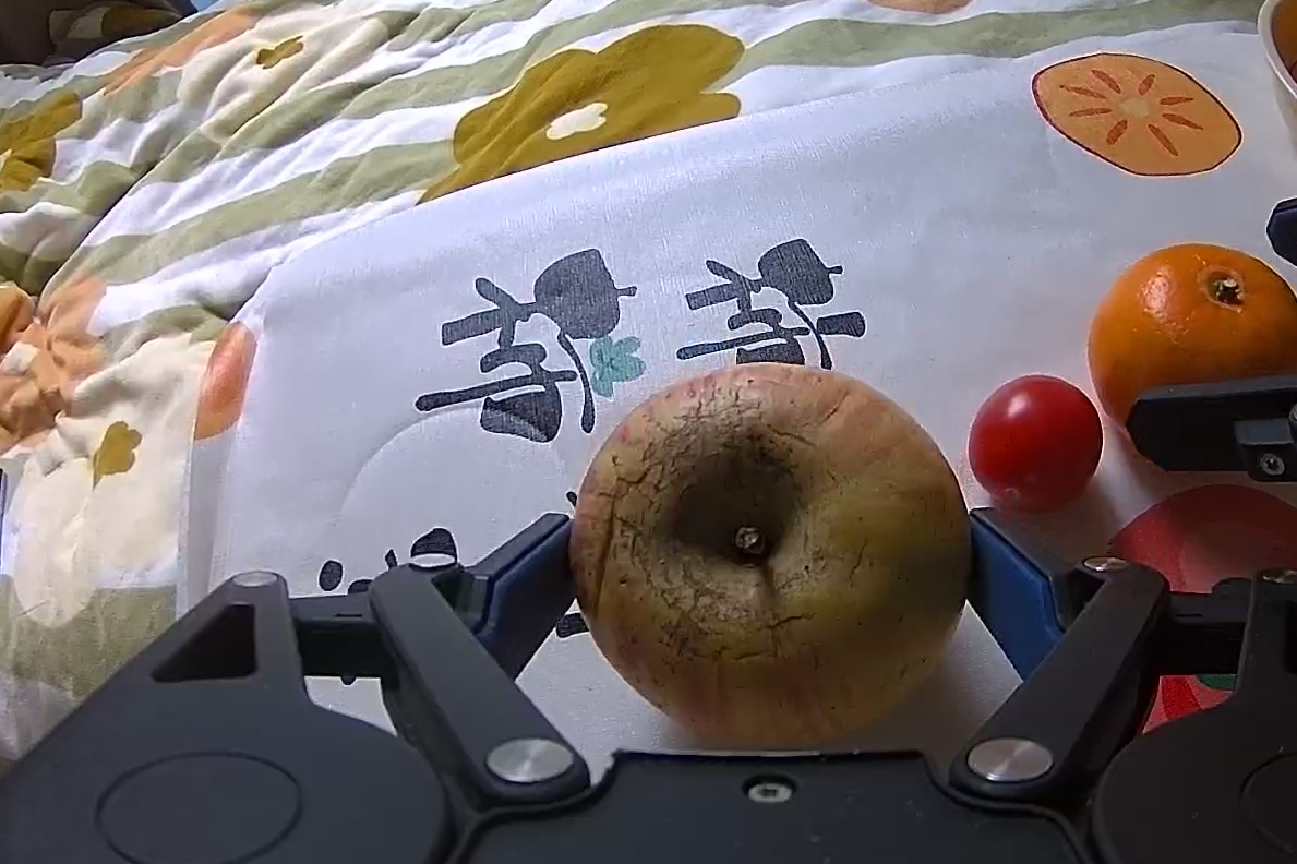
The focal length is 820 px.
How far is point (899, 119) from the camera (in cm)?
29.1
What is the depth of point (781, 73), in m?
0.613
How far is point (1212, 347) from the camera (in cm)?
16.6
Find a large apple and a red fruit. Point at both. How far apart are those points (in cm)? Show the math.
Large apple: pixel (769, 532), depth ~ 12.4 cm
Red fruit: pixel (1035, 440), depth ~ 17.5 cm
Gap across the image ~ 6.0 cm
Depth gap = 17.5 - 12.4 = 5.1 cm
Straight-line distance = sqrt(gap across the image**2 + depth gap**2) = sqrt(6.0**2 + 5.1**2) = 7.9 cm
